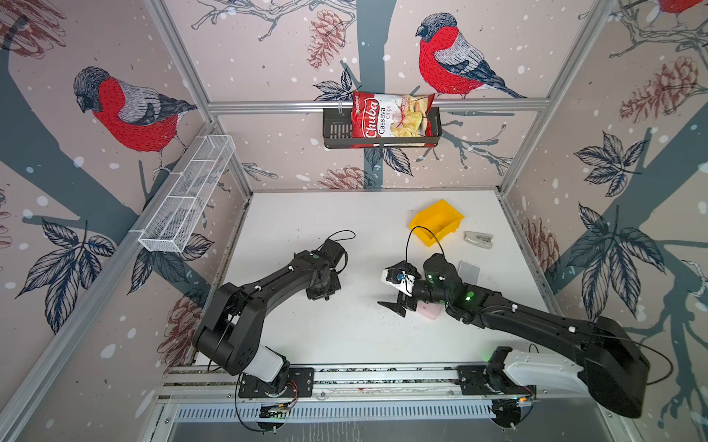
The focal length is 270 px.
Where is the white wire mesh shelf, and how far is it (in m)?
(170, 229), 0.709 m
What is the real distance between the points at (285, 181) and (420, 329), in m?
0.843
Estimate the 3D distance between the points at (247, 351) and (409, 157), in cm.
94.3
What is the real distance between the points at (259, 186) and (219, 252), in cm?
35.3
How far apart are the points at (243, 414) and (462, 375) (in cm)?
59.9
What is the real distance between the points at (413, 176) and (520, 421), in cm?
90.5
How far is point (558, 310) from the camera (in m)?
0.929
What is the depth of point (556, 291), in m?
0.947
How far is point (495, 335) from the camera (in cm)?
83.9
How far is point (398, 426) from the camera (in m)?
0.687
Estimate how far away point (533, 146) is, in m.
1.055
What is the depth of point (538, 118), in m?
0.985
